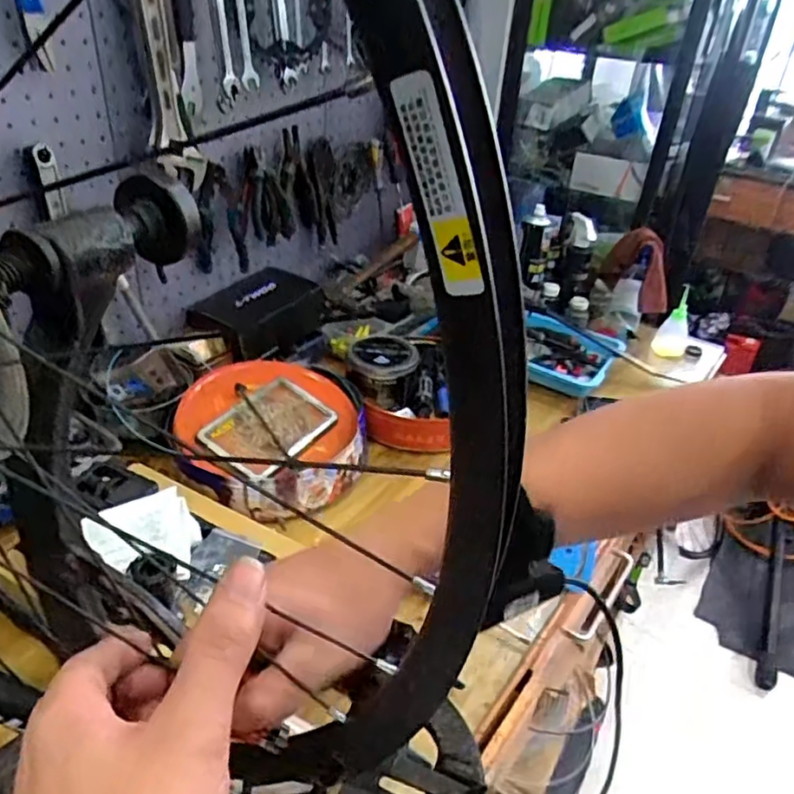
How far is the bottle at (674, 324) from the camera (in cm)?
136.5
